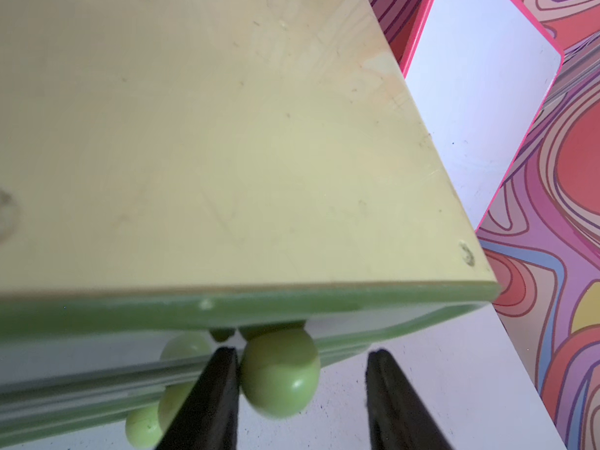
**distance from camera to the top knob located at <280, 376>?
a) 0.9 centimeters
b) 4.1 centimeters
c) 2.0 centimeters
d) 8.7 centimeters**
d)

**what sideways move puts the gripper in line with the top knob located at <280, 376>, in cm?**
0.8 centimeters left

